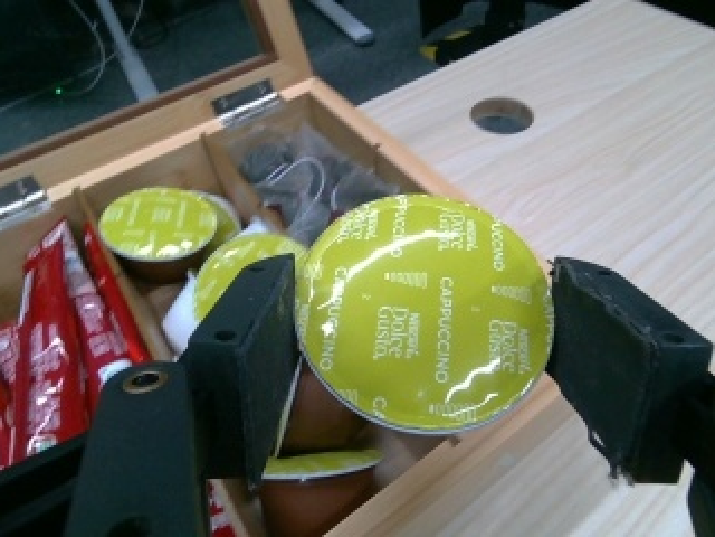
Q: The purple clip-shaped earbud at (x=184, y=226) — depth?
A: not in the image
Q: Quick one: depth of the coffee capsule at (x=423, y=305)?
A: 8.3cm
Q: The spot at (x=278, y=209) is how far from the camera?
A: 25.0cm
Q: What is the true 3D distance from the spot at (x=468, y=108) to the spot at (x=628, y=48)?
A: 17.7cm
